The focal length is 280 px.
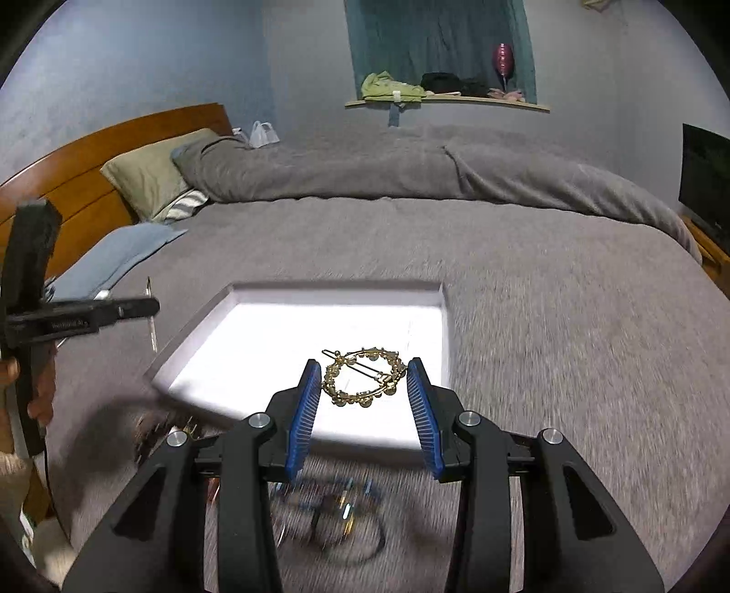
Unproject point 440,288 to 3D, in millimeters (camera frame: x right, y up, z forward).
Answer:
(86, 12, 303)

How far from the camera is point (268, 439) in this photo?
0.237ft

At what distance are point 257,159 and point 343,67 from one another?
1458 millimetres

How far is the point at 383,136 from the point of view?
1.070m

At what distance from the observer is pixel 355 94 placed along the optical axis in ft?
5.917

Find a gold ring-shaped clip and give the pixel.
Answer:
[365, 377]

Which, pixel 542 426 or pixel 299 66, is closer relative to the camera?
pixel 542 426

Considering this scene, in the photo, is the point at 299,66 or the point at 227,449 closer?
the point at 227,449

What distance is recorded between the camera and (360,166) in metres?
0.726

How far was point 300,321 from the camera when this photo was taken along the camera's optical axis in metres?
0.336

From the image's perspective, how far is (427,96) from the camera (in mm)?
1687

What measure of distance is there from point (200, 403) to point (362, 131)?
1.331 m

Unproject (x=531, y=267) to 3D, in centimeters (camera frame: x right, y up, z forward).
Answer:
(25.0, 4.7, 35.9)

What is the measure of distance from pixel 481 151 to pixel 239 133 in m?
1.660

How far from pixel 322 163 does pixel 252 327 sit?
628mm

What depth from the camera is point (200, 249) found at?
60.4 cm

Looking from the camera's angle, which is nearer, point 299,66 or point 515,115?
point 515,115

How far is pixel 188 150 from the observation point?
916 mm
